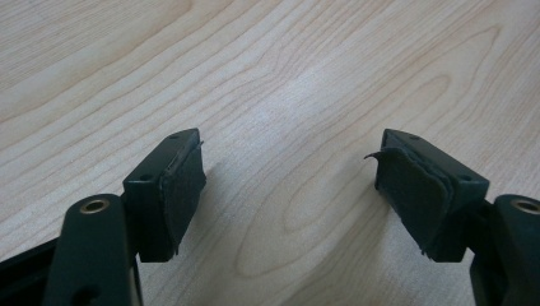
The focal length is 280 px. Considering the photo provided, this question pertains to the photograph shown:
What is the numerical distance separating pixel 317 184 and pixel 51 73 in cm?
13.7

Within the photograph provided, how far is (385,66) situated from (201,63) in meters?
0.09

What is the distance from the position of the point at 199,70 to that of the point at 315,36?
0.06 meters

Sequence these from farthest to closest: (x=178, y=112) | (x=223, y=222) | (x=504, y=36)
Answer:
1. (x=504, y=36)
2. (x=178, y=112)
3. (x=223, y=222)

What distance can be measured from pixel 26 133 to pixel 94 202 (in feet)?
0.27

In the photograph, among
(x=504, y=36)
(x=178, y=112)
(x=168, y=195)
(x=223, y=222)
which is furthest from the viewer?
(x=504, y=36)

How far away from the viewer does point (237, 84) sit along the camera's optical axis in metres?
0.13

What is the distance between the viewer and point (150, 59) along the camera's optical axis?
137mm

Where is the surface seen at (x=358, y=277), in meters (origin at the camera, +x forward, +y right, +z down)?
(0.093, 0.030, 0.042)

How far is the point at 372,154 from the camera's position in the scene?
111 millimetres

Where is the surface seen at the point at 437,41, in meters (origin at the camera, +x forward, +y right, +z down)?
(0.141, 0.086, -0.058)

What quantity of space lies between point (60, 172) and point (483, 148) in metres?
0.17

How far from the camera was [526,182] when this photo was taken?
107 mm

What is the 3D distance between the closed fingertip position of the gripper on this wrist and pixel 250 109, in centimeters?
3.1

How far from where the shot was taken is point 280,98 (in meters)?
0.13

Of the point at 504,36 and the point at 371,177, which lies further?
the point at 504,36

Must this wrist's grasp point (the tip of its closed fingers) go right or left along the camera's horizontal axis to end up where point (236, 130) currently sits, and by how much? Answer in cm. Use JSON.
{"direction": "left", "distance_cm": 2.4}

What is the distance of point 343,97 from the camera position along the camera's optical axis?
0.413ft

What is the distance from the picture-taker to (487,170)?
0.11 m

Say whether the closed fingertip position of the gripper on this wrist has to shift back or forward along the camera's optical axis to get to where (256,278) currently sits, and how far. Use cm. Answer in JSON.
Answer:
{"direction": "back", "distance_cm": 1.8}

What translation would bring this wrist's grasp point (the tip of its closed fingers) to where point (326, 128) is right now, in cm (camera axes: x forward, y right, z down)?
(0.7, 1.4, -1.3)

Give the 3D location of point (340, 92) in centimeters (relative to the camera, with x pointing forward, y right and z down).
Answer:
(12.7, 3.2, -2.8)

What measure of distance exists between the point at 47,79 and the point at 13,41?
0.04m

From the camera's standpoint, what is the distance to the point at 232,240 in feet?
0.33

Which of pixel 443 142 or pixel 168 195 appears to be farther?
pixel 443 142

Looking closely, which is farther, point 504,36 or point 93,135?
point 504,36

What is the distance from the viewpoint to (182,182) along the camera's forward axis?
7.7 cm
